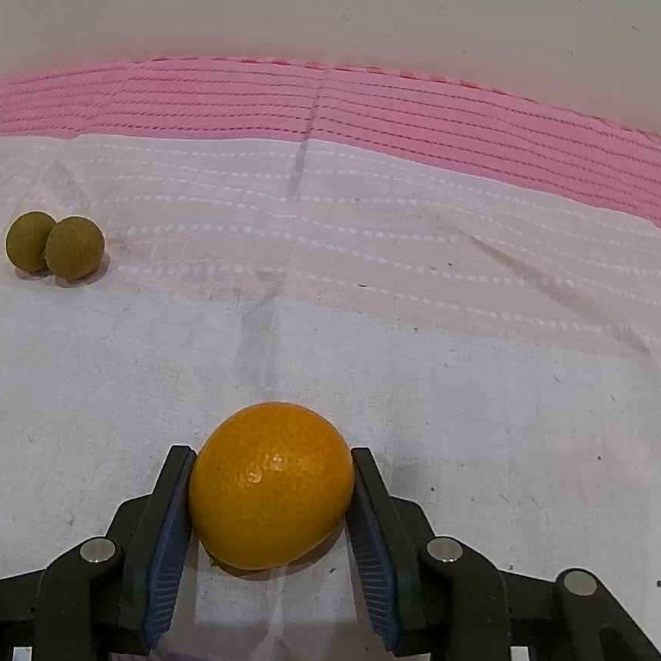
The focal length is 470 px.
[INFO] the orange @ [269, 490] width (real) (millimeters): 39
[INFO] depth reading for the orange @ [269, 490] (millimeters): 93
